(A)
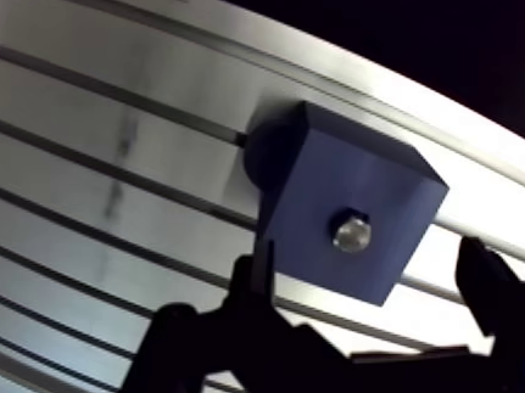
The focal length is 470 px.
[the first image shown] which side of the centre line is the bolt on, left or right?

Right.

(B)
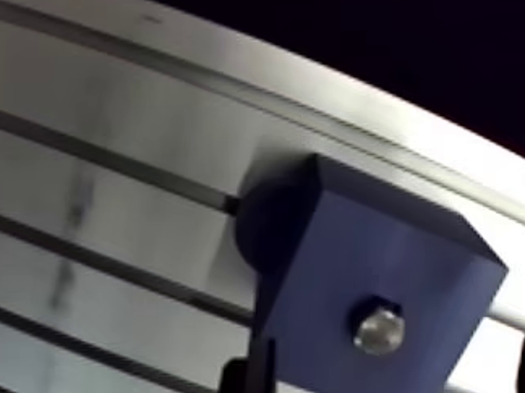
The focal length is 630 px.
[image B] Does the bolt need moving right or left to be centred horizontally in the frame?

Left.

